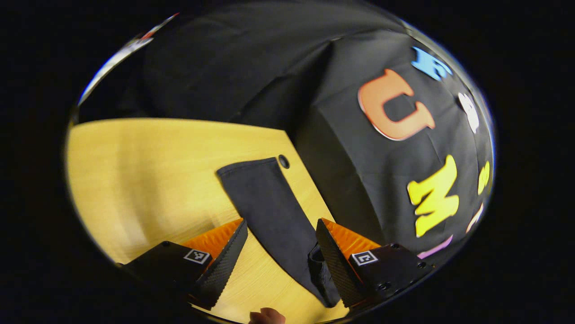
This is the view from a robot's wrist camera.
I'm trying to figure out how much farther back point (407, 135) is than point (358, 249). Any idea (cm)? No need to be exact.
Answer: Point (407, 135) sits deeper in the scene than point (358, 249), by 30 cm.
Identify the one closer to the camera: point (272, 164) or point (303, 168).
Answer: Between point (272, 164) and point (303, 168), the one that comes first in depth is point (272, 164).
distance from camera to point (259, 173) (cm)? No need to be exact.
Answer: The camera's distance to point (259, 173) comes out to 31 cm.
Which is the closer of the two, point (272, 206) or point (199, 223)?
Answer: Comparing point (272, 206) and point (199, 223), the smaller distance from the camera belongs to point (199, 223).
